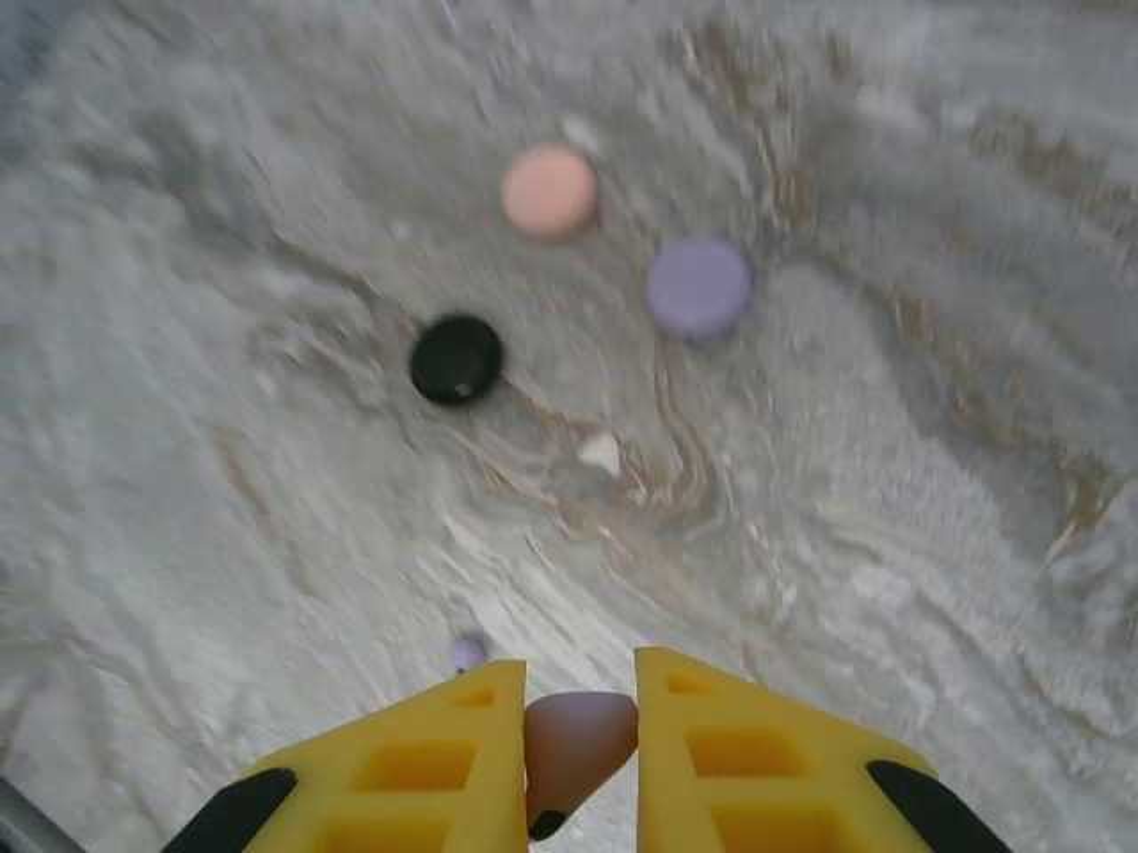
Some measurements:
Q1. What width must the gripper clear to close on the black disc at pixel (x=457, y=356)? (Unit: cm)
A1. 4.8 centimeters.

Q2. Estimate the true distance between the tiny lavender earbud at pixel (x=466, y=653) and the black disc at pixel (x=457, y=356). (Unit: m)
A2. 0.142 meters.

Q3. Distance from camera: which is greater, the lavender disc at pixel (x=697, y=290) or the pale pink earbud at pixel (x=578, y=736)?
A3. The lavender disc.

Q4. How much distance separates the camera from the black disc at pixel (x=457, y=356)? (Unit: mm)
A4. 344 millimeters.

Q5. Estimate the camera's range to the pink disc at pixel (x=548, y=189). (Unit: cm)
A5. 35.5 centimeters.

